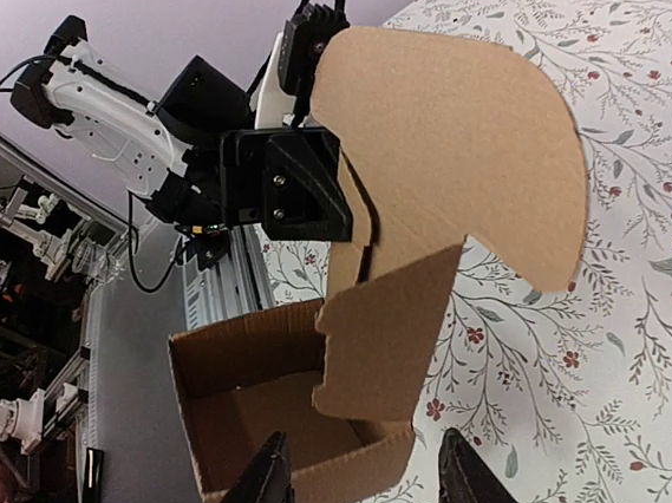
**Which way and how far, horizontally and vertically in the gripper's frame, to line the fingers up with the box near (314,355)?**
left 2.9 cm; down 8.5 cm

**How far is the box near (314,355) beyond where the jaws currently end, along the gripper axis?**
13.5 cm

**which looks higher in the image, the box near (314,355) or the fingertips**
the box near (314,355)

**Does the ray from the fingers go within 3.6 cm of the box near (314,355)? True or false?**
false

